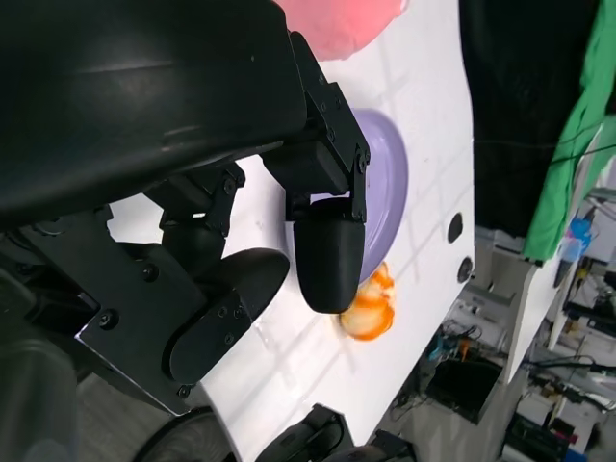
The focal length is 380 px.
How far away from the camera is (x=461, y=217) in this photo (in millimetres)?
710

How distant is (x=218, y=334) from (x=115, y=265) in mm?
33

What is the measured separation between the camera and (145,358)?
0.08 meters

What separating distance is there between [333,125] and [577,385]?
2.81 m

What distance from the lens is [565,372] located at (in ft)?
7.53

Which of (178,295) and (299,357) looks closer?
(178,295)

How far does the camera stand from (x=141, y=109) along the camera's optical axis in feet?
0.20

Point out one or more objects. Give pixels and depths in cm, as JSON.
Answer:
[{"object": "plate", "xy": [385, 192], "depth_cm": 47.6}]

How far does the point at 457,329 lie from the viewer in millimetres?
2703

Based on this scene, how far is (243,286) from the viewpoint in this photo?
10.8 centimetres

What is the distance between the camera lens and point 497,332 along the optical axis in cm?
263.4

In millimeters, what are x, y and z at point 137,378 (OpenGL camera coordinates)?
(-38, -32, -81)

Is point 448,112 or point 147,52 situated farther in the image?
point 448,112

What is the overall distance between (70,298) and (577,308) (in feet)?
10.78

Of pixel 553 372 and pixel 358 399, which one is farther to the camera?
pixel 553 372

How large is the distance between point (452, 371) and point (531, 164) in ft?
7.58

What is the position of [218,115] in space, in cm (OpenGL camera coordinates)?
(-1.8, 2.1, -7.1)

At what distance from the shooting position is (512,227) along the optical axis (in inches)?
40.09
